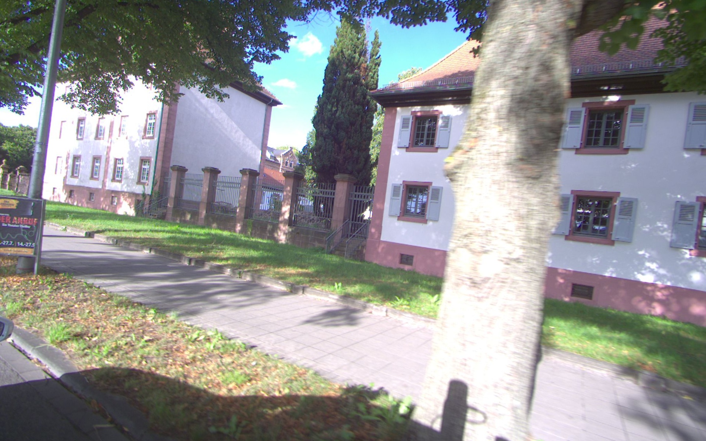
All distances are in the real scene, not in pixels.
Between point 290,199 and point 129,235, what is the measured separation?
8534mm

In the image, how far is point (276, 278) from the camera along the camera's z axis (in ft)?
24.9

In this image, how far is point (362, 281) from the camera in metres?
8.36

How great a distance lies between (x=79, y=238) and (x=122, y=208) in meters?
19.6

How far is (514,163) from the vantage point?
1.83 metres

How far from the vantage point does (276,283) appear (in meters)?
7.36

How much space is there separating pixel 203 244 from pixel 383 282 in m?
6.49

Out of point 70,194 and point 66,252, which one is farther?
point 70,194

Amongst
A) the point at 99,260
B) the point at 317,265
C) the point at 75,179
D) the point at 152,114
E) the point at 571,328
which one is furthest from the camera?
the point at 75,179

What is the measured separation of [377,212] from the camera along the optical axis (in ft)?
53.8

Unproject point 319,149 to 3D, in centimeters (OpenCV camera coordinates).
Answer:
(-175, -392, 1820)

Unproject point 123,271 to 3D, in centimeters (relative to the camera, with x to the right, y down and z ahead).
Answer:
(-452, 77, 709)

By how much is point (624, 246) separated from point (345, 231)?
10.7m

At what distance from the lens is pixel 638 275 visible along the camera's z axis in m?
11.5

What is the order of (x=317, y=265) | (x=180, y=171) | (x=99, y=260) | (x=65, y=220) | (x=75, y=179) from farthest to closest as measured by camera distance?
(x=75, y=179), (x=180, y=171), (x=65, y=220), (x=317, y=265), (x=99, y=260)

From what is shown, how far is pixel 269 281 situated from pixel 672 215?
39.7 feet

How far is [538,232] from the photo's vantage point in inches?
70.8

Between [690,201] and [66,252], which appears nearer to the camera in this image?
[66,252]

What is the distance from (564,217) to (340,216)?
1555 centimetres

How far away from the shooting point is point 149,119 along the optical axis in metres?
27.1

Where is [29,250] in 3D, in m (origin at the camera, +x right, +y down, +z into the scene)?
(-5.15, 0.30, 5.74)

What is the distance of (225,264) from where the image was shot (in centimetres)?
845

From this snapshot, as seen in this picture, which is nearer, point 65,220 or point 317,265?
point 317,265
